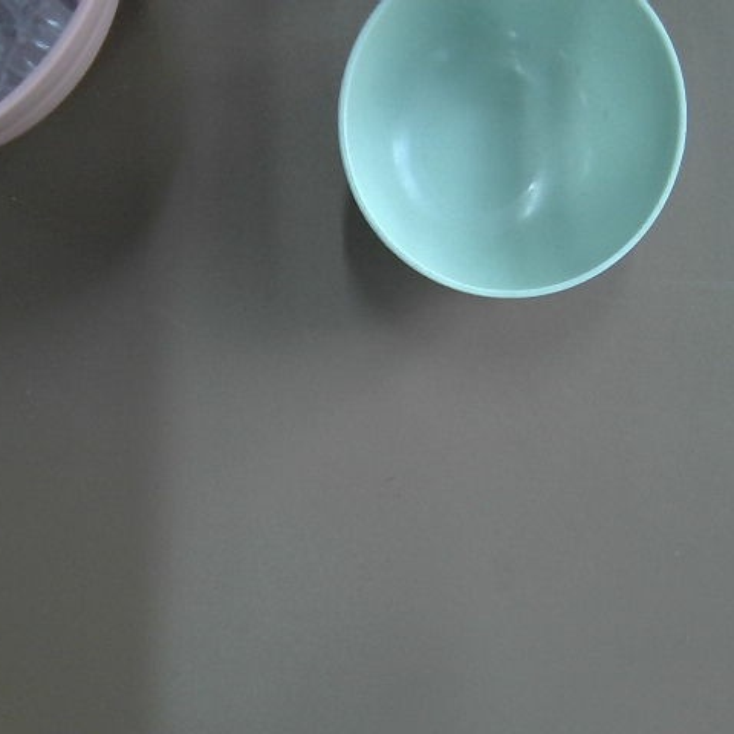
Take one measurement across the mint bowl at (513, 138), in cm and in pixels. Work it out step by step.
Actual size ≈ 13.6 cm
Edge pixels: (340, 149), (684, 149)
Apparent size = 684 − 340 = 344 px
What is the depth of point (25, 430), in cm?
33.2
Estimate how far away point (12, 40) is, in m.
0.259
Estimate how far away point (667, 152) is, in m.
0.283
